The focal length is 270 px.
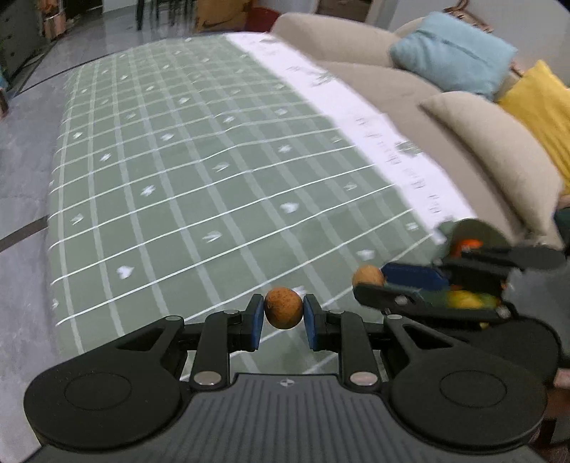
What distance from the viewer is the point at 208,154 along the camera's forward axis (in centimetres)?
33.8

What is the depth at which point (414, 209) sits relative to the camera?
1.194 ft

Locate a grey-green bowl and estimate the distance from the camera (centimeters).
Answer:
[474,232], 27.2 centimeters

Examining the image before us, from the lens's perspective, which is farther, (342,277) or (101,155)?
(101,155)

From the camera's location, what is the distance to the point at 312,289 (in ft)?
0.873

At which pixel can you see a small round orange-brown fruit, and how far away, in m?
(283,308), 0.143 m

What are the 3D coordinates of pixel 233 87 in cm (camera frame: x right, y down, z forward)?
(-10.2, -29.1, 44.9)

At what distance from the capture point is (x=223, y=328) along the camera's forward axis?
91mm

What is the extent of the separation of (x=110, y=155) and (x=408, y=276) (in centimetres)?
39.3

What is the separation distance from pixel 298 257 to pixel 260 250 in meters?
0.040

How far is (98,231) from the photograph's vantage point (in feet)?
0.811

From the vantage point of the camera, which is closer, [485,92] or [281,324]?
[281,324]

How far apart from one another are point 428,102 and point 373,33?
0.519 metres

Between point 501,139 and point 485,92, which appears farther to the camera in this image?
point 485,92

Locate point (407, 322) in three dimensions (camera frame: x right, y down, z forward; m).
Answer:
(0.045, 0.032, 0.089)

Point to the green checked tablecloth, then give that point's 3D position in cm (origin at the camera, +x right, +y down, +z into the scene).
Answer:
(185, 171), at (-12.8, -8.4, 31.5)

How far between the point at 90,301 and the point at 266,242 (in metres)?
0.200

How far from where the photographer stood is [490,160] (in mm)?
450

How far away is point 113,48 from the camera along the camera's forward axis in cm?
145.7

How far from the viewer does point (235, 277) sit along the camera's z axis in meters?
0.256

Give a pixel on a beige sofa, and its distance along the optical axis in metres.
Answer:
(410, 89), 0.637 metres
